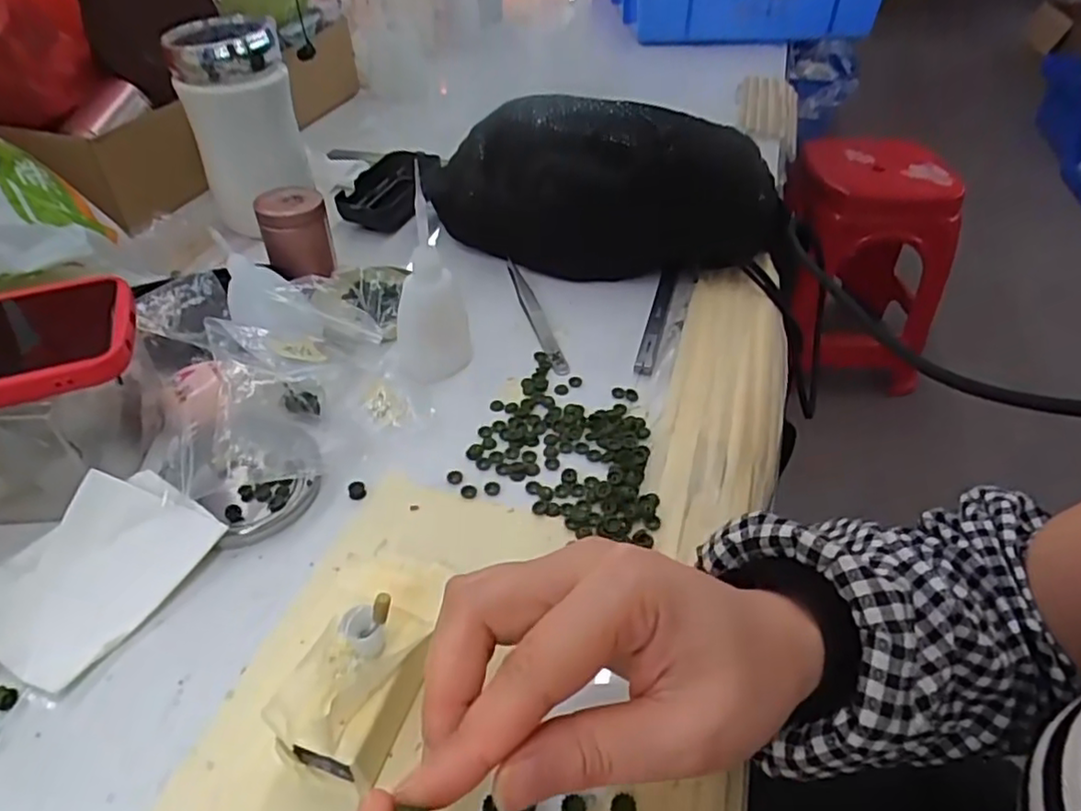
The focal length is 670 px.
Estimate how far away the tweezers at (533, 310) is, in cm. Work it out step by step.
Opposite edges: (508, 259), (564, 375)
Physical size across the view: about 8.9 cm
Apparent size = sqrt((564 - 508)^2 + (375 - 259)^2) = 129 px
Depth = focal length * physical size / apparent size = 670 * 8.9 / 129 = 46.2 cm
